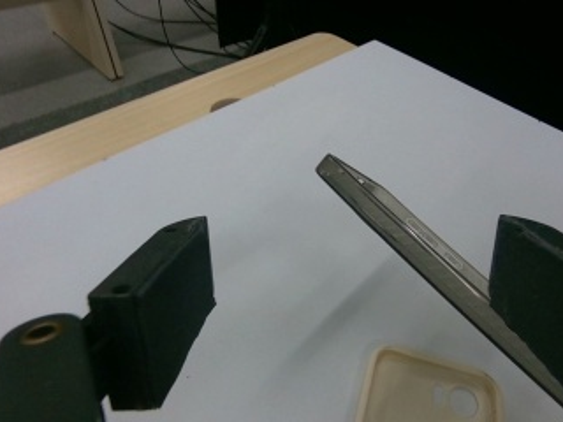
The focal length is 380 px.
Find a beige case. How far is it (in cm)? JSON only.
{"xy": [421, 389], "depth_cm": 23.7}
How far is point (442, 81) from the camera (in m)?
0.478
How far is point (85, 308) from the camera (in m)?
0.248
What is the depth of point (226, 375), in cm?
23.1
